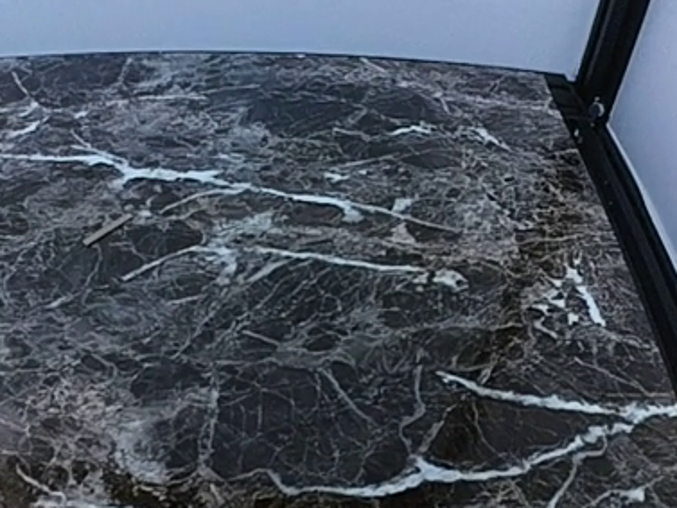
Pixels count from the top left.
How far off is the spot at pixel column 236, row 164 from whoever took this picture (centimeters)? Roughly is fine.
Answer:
35 centimeters
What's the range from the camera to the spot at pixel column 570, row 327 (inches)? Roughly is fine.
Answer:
11 inches
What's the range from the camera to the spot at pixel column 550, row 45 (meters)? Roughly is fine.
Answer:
0.47 meters
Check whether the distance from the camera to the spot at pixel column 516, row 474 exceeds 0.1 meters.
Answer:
yes
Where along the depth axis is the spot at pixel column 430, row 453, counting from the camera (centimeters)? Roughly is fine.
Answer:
23 centimeters
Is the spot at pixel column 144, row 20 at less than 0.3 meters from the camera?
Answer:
no
